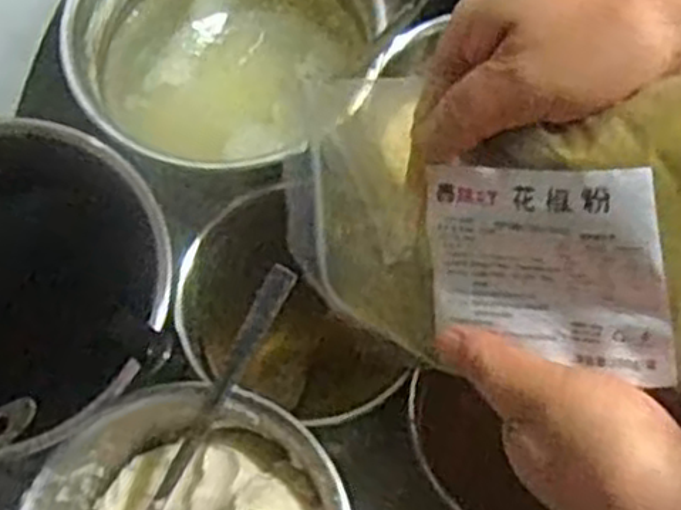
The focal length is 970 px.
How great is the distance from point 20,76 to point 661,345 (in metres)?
0.338

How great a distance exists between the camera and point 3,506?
52.5 centimetres

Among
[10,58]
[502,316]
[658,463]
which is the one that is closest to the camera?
[658,463]

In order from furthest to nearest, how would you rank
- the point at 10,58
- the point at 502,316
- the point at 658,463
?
the point at 10,58 → the point at 502,316 → the point at 658,463

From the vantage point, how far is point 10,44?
486 mm

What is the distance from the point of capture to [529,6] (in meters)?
0.328

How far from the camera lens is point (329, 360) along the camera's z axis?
0.540m

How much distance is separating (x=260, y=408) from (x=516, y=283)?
0.137 meters

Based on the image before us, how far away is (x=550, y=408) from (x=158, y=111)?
288mm

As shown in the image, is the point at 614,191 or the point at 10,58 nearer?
the point at 614,191

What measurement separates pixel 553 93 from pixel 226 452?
237mm

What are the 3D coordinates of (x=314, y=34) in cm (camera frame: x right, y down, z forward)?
(-1.4, -12.1, 53.4)

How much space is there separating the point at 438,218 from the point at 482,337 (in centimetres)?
5.2

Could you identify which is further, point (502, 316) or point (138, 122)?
point (138, 122)

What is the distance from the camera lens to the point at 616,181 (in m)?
0.322

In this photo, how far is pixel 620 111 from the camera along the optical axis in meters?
0.327

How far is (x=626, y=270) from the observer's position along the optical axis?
0.334m

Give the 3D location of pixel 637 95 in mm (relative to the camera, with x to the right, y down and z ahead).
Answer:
(101, -54, 325)

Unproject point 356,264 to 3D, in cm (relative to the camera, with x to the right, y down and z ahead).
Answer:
(0.7, 0.4, 40.4)

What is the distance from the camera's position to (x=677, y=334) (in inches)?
13.03

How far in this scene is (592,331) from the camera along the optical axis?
352mm

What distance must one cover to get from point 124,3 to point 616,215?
308mm
